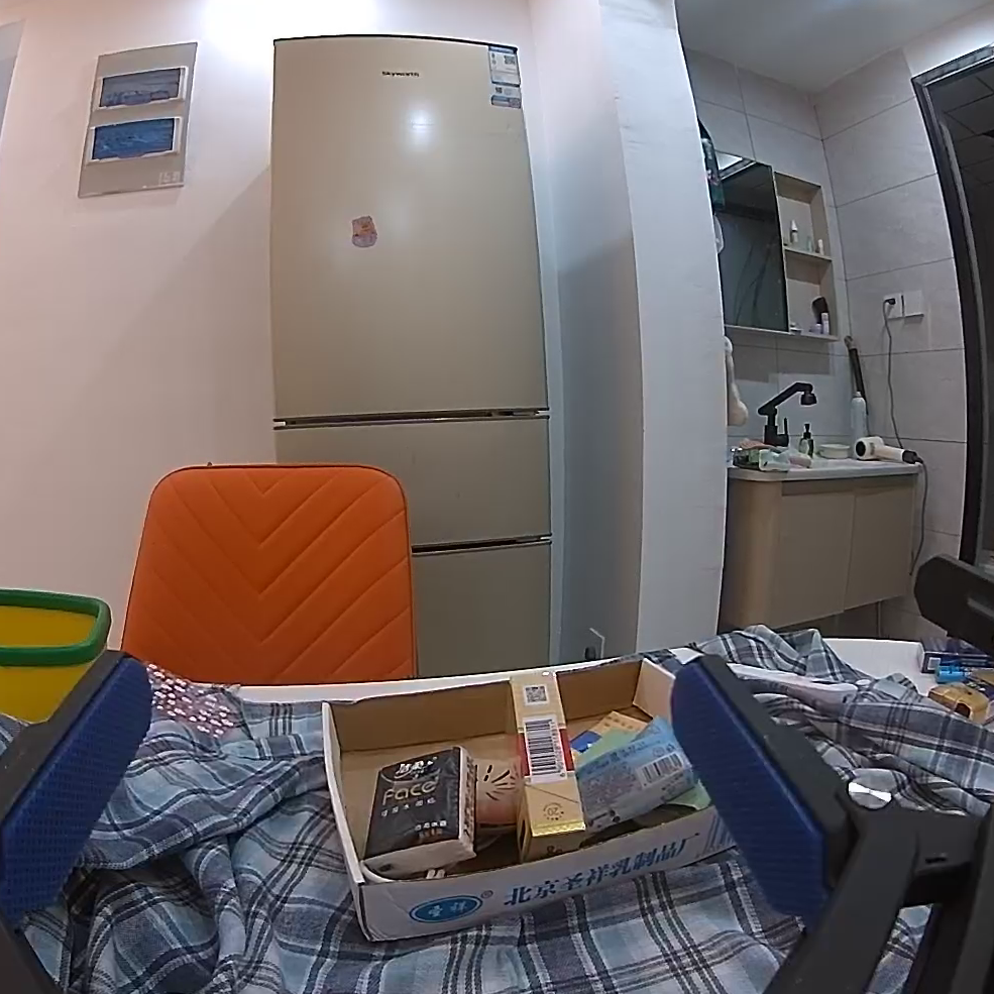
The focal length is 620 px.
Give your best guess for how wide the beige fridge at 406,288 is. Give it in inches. 20.1 in.
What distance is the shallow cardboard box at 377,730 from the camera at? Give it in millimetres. 392 mm.
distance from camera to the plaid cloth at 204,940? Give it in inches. 7.8 in.
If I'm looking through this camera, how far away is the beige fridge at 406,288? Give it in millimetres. 1119 mm.
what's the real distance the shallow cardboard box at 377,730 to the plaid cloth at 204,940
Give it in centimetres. 20.7 cm.
